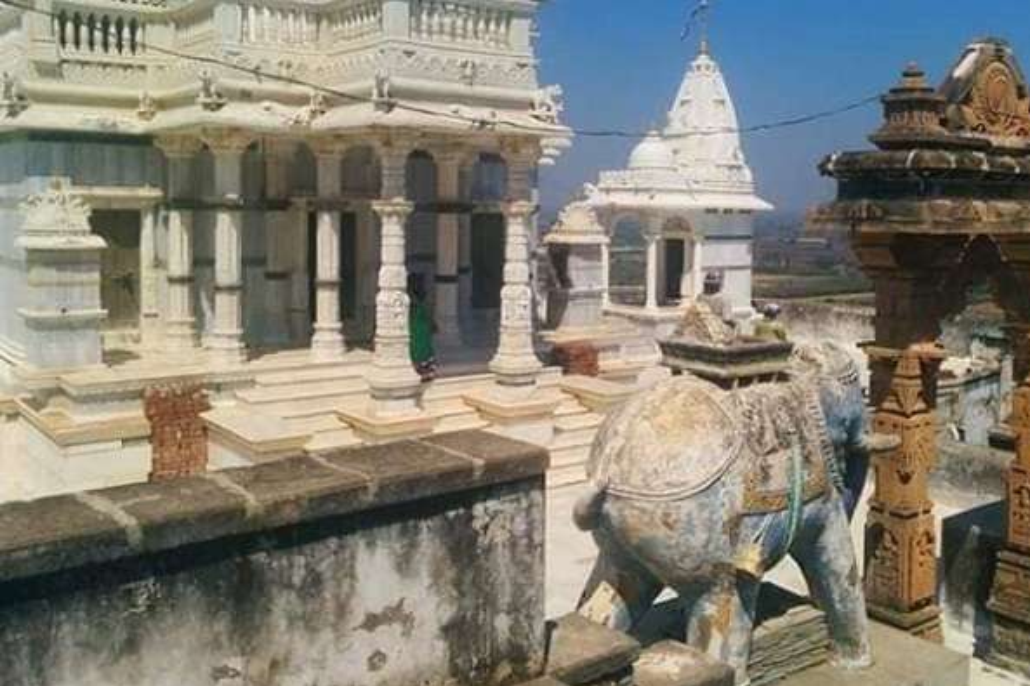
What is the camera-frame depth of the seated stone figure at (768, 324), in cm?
598.0
